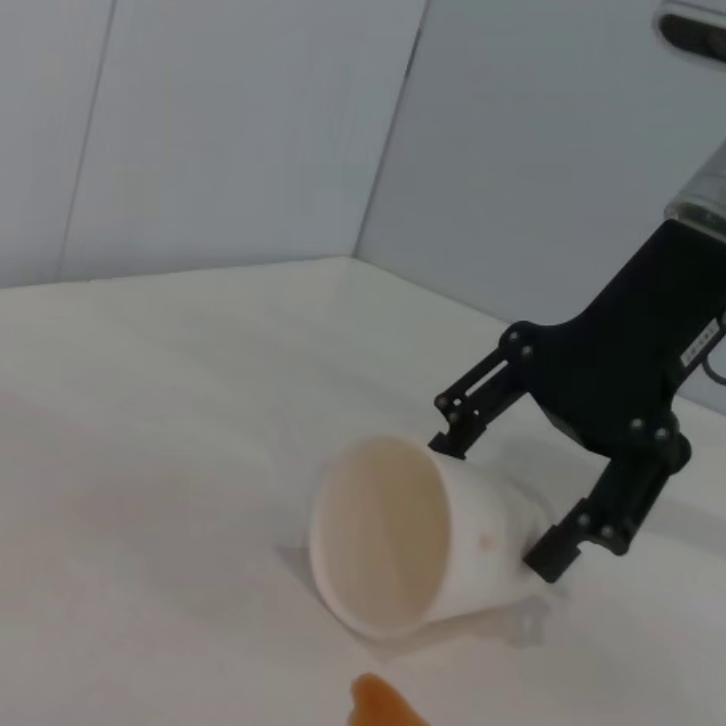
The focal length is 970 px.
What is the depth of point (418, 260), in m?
0.95
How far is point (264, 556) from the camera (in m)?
0.39
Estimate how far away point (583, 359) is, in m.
0.37
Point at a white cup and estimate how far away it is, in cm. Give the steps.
Position in the image: (422, 538)
Endpoints: (312, 560), (521, 497)
Span in the image = sqrt((521 - 312)^2 + (560 - 497)^2) = 218 px
Physical span ≈ 8.7 cm
Distance = focal length * physical span / span in the image = 970 * 8.7 / 218 = 38.7 cm
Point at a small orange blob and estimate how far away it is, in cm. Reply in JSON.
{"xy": [369, 694], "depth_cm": 32.5}
